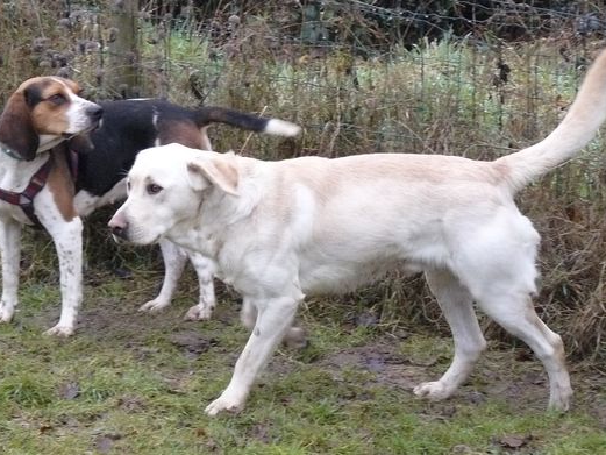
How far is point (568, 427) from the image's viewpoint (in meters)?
4.66

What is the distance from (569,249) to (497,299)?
123cm

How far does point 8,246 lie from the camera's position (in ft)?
19.9

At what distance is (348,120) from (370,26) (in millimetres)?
730

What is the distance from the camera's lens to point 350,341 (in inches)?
228

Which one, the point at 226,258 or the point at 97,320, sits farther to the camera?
the point at 97,320

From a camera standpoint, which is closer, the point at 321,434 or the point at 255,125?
the point at 321,434

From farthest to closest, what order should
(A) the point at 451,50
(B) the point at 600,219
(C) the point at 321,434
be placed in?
(A) the point at 451,50, (B) the point at 600,219, (C) the point at 321,434

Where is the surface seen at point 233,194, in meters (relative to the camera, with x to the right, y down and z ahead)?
(-0.28, -0.13, 4.49)

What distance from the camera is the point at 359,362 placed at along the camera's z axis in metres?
5.58

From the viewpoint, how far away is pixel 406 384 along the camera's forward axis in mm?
5271

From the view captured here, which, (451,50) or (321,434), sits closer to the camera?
(321,434)

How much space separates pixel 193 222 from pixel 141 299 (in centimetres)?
195

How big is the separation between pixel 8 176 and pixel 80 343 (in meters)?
0.96

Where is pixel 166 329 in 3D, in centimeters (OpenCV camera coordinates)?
(-74, 56, 600)

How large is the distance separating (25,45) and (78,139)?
5.10ft

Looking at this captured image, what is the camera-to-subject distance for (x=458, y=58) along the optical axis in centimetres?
655

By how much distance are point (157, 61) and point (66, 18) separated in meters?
0.70

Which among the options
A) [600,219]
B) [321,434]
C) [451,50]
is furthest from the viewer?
[451,50]

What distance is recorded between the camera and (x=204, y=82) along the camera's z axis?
700 cm

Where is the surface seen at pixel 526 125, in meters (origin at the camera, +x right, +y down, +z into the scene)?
(1.23, -0.56, 6.09)

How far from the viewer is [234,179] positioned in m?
4.56

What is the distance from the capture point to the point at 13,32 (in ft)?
23.9
